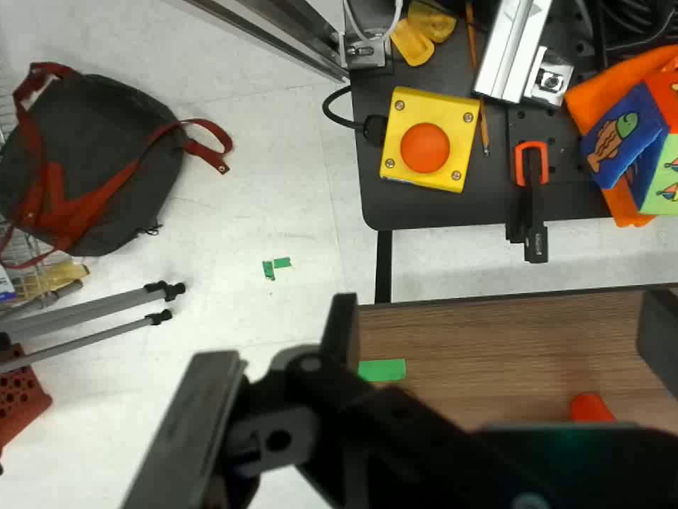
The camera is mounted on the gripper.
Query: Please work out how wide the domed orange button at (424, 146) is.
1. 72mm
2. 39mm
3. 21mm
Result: 2.
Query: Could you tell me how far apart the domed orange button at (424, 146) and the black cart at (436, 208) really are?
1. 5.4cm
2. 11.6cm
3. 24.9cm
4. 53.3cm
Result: 2.
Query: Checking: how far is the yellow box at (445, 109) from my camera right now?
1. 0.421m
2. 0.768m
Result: 1.
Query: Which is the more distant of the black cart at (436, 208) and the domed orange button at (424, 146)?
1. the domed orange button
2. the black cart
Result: 2.
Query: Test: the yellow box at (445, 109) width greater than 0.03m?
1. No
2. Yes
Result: 2.
